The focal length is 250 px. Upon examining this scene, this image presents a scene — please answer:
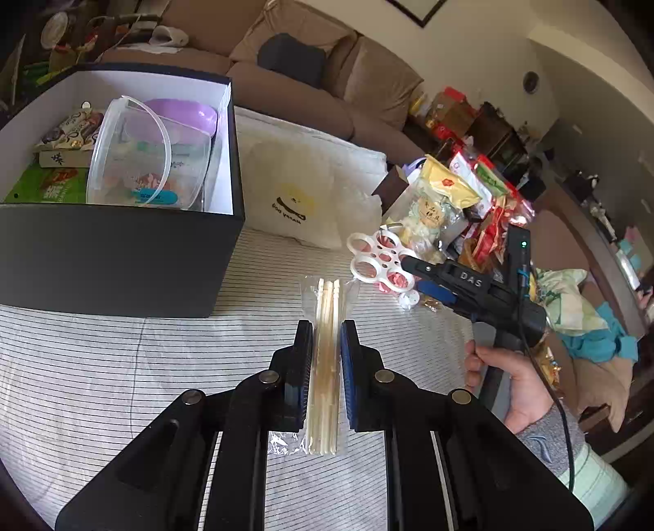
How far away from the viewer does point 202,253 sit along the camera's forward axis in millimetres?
130

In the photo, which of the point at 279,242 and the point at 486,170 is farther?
the point at 486,170

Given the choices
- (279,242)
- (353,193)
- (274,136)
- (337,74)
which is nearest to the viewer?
(279,242)

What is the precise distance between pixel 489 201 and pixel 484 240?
0.089 m

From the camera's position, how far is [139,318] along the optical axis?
0.526 feet

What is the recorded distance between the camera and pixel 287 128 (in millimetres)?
514

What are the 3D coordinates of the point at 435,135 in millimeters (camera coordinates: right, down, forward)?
(730, -845, 1406)

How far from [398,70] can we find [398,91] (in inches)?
6.26

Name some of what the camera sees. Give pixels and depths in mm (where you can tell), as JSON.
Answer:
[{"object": "black storage box", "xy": [122, 245], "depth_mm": 101}, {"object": "clear plastic tub", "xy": [147, 159]}, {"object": "white dog-print bag", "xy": [294, 200], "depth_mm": 318}, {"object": "white tray", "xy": [375, 261], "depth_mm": 325}]

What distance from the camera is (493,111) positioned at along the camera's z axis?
177.1 centimetres

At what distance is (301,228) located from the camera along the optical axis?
299 millimetres

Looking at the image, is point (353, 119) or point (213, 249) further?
point (353, 119)

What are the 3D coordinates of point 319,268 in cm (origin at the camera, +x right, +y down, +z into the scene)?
(-0.7, 0.6, 30.5)

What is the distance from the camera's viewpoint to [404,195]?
1.499 feet

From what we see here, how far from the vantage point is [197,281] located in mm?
149

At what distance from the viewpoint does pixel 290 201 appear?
1.027 feet

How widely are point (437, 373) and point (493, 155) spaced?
2525 millimetres

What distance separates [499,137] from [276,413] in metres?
2.692
